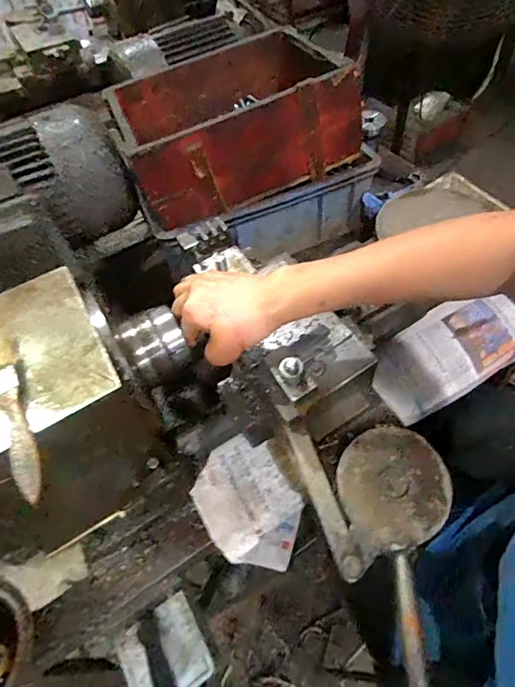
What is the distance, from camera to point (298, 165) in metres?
0.681

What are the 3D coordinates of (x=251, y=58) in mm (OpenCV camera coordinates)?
(-10, -504, 724)

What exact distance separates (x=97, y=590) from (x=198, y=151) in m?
0.564

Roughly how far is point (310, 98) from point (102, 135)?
30.3 centimetres

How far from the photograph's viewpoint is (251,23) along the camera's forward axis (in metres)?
0.949

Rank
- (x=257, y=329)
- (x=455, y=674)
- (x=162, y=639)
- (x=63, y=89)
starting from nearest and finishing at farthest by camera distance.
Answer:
1. (x=257, y=329)
2. (x=455, y=674)
3. (x=162, y=639)
4. (x=63, y=89)

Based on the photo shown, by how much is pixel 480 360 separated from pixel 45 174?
67.2 cm

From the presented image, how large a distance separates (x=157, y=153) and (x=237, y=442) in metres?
0.411

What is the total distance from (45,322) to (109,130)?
0.390 m

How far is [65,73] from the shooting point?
3.426 ft

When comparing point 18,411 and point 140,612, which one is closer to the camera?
point 18,411

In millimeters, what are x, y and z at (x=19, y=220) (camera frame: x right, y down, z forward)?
(-303, -161, 565)

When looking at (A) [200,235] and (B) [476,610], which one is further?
(A) [200,235]

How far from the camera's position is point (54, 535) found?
54.4cm

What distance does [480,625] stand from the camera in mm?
464

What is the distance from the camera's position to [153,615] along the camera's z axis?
585mm

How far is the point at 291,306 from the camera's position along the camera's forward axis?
390 mm

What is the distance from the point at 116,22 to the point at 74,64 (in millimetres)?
177

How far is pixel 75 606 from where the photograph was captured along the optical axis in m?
0.558

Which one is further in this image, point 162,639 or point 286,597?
point 286,597

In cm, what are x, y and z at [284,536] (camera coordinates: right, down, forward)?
(4.7, 31.6, 78.4)

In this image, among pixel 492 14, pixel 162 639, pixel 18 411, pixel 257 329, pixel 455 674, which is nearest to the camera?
pixel 18 411

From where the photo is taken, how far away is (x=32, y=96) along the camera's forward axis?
3.518ft
